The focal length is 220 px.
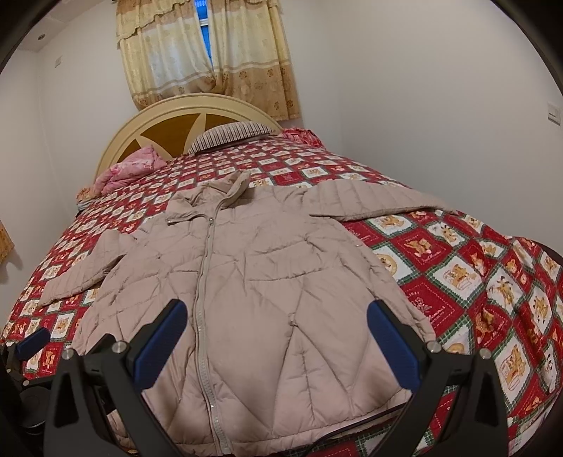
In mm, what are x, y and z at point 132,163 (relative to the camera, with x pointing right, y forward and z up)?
(-949, 1119, 508)

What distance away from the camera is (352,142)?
1761 millimetres

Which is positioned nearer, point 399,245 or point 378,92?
point 399,245

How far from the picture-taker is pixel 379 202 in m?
0.407

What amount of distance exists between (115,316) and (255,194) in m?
0.389

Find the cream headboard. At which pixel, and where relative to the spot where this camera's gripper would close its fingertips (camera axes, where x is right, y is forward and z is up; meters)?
(176, 120), offset (-0.811, 1.268, 1.001)

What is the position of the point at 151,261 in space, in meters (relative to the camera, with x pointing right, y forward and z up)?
(-0.212, 0.319, -0.034)

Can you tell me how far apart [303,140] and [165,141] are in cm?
110.8

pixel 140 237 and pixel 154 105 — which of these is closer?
pixel 140 237

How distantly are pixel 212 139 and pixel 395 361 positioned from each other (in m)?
1.508

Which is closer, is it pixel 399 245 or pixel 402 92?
pixel 399 245

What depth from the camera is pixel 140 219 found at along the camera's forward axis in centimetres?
55.4

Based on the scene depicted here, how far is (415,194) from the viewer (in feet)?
1.389

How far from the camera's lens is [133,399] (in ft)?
0.132

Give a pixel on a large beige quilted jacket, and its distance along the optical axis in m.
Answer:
(253, 281), 0.243 m

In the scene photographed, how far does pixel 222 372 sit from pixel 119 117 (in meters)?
2.024

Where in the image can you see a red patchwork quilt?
(475,281)

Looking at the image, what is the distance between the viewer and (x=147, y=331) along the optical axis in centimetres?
7.7

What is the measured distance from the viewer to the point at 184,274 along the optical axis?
0.894 feet

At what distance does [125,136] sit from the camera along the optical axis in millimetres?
1302
